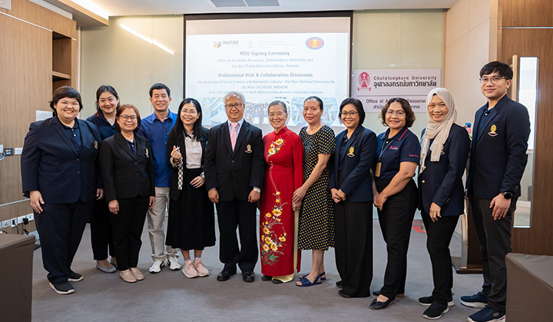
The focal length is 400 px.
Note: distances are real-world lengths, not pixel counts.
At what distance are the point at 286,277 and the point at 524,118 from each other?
2049 mm

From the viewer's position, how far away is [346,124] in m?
3.04

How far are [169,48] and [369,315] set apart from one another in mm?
4976

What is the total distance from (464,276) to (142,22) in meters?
5.50

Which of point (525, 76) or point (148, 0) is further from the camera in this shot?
point (148, 0)

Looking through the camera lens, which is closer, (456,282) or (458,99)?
(456,282)

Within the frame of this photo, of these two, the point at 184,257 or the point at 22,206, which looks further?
the point at 22,206

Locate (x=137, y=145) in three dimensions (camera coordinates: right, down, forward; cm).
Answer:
(-113, -12, 326)

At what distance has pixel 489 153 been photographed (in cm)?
255

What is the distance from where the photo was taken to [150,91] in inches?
139

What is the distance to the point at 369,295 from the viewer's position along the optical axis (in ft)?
9.89

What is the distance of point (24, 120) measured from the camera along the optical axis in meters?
4.69

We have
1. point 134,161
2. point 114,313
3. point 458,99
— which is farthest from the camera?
point 458,99

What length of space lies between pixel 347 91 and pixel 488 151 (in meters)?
3.51

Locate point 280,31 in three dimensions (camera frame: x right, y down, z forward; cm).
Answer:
(6, -191, 596)

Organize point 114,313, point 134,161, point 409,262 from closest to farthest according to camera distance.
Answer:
point 114,313, point 134,161, point 409,262

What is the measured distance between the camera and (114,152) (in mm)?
3165

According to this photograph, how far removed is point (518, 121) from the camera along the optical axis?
2459 mm

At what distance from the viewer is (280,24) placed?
5951 mm

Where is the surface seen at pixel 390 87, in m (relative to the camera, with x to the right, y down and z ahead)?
(1.65, -1.06, 5.85)

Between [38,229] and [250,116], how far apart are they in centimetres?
360

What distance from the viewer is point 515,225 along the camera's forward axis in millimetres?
3787

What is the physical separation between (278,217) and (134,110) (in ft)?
4.74
